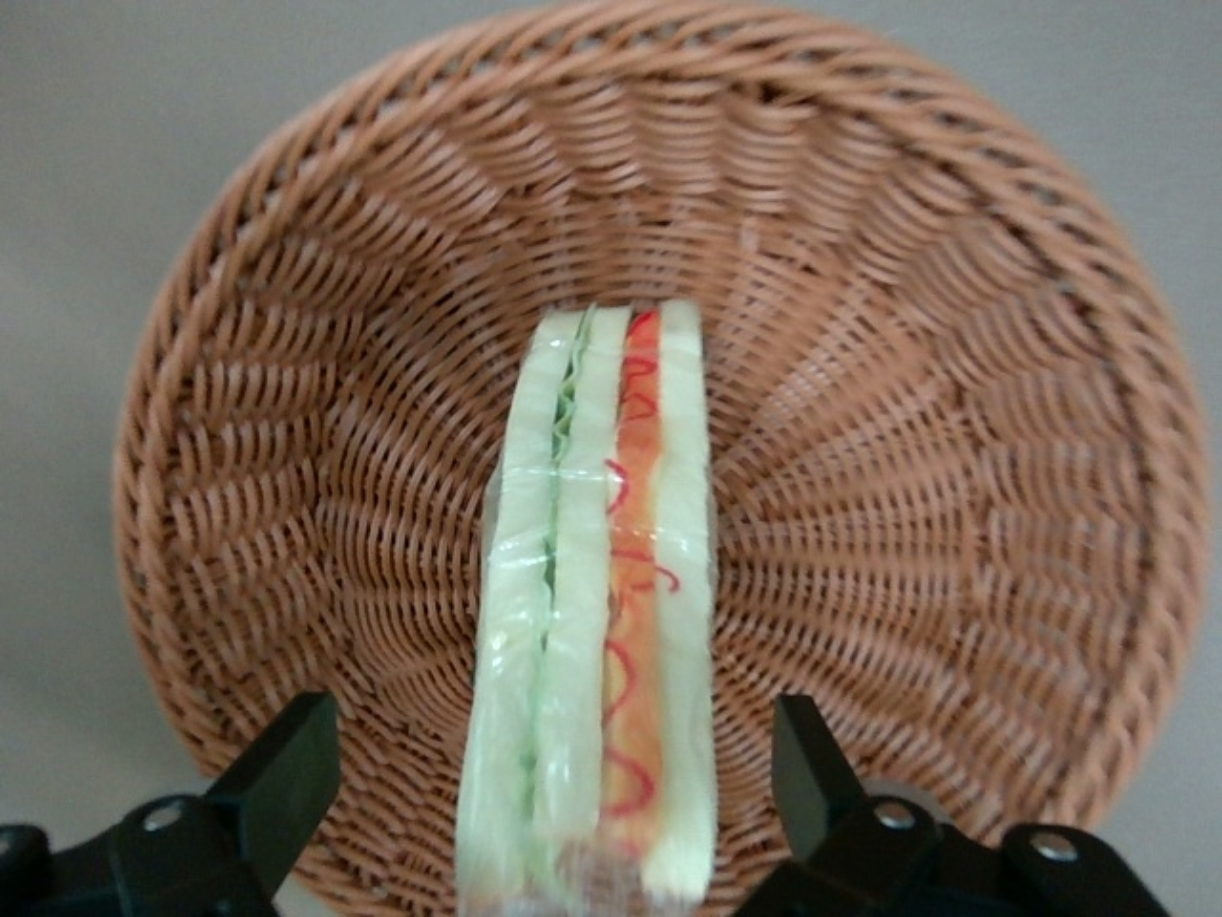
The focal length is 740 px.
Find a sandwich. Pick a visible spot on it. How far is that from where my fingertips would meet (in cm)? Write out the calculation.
Where the fingertips would meet: at (561, 705), depth: about 16.3 cm
Sandwich: at (596, 633), depth: about 15.1 cm
Ahead = object depth - fingertip depth = 15.1 - 16.3 = -1.2 cm
Right of the fingertips: about 0.8 cm
Down from the fingertips: about -1.9 cm
Straight-line distance = sqrt(ahead^2 + right^2 + down^2) = sqrt((-1.2)^2 + 0.8^2 + (-1.9)^2) = 2.4 cm
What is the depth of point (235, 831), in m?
0.111
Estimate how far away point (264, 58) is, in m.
0.225
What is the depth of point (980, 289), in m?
0.192
